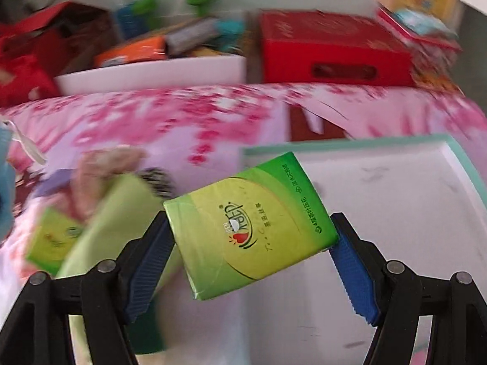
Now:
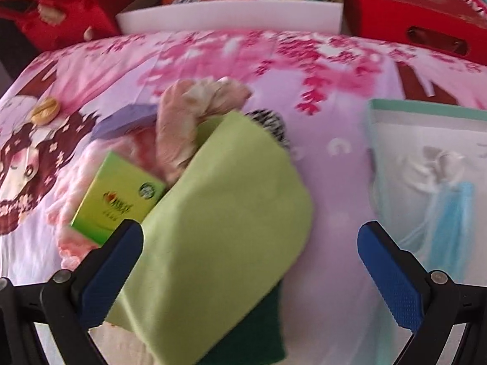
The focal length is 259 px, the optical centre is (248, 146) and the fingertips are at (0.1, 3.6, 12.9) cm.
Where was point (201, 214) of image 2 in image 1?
[103, 248]
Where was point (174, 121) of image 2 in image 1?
[85, 183]
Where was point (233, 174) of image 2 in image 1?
[120, 221]
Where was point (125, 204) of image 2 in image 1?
[59, 242]
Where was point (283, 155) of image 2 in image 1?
[158, 204]
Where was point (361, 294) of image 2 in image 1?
[230, 308]
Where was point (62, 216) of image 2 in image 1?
[20, 252]
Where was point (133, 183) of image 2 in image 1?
[62, 228]
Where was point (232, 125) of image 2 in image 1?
[122, 185]
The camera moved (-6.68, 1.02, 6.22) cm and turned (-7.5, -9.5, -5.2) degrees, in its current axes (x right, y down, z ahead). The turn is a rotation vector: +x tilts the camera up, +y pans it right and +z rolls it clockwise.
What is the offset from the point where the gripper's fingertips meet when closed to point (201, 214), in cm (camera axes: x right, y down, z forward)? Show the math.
Match in image 1: (103, 248)
Lens distortion: too large to triangulate
Estimated depth ~ 13.3 cm
Right of the camera = (x - centre x) * depth / focal length = (201 - 248) * 13.3 / 259 = -2.4 cm
Down from the camera = (y - centre y) * depth / focal length = (214 - 146) * 13.3 / 259 = 3.5 cm
Offset = (right, down, depth) - fingertips = (-2.4, 3.5, 13.3) - (0.1, 3.6, 12.9) = (-2.5, -0.1, 0.4) cm
Between the fingers? maybe
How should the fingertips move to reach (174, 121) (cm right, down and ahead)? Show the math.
Match in image 1: (85, 183)
Lens distortion: too large to triangulate
Estimated depth ~ 16.5 cm
Right of the camera = (x - centre x) * depth / focal length = (174 - 248) * 16.5 / 259 = -4.7 cm
Down from the camera = (y - centre y) * depth / focal length = (121 - 146) * 16.5 / 259 = -1.6 cm
Offset = (right, down, depth) - fingertips = (-4.7, -1.6, 16.5) - (0.1, 3.6, 12.9) = (-4.8, -5.2, 3.6) cm
Between the fingers? no
